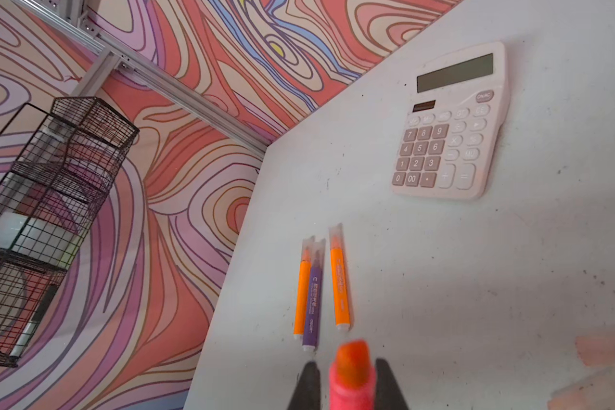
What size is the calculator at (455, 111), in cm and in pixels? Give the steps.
Physical size ≈ 14.8 cm
Edges: (437, 197), (470, 47)
Size in pixels = √((470 − 437)² + (197 − 47)²) = 154 px
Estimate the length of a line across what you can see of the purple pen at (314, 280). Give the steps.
Physical size ≈ 13.5 cm
Edges: (309, 349), (317, 241)
Size in pixels = √((317 − 309)² + (349 − 241)²) = 108 px
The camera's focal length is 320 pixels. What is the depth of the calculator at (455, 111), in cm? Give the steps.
Depth = focal length × physical size ÷ size in pixels = 320 × 14.8 ÷ 154 = 30.8 cm
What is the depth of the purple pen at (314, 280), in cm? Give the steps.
Depth = focal length × physical size ÷ size in pixels = 320 × 13.5 ÷ 108 = 40.0 cm
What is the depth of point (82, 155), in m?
0.60
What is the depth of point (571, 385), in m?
0.20
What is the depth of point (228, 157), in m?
0.82
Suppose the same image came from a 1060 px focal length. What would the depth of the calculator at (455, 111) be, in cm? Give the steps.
Depth = focal length × physical size ÷ size in pixels = 1060 × 14.8 ÷ 154 = 101.9 cm
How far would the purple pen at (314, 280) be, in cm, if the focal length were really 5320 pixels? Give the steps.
Depth = focal length × physical size ÷ size in pixels = 5320 × 13.5 ÷ 108 = 665.0 cm
